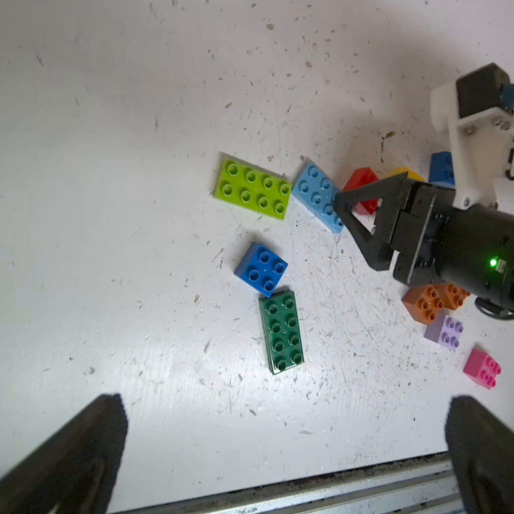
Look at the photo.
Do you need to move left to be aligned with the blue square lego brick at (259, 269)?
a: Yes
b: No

a

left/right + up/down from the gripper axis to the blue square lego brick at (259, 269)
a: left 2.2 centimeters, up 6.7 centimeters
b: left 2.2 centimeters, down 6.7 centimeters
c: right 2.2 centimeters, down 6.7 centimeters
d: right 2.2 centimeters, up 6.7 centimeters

b

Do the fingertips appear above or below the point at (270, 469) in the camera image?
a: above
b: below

a

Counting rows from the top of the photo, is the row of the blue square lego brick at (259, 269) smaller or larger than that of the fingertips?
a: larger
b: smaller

b

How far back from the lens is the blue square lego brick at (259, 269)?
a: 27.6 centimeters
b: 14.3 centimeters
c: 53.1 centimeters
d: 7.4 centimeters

a

